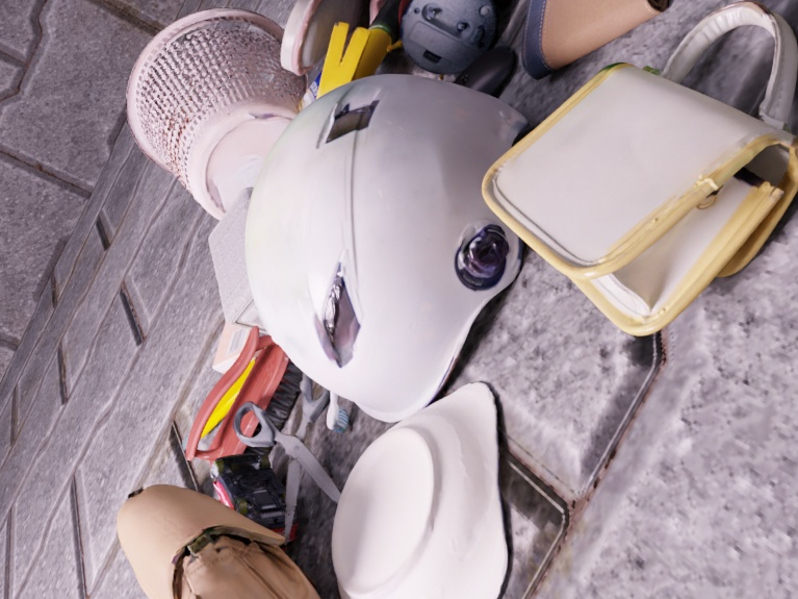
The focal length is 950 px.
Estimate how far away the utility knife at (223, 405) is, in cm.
101.0
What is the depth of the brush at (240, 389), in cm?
87.7
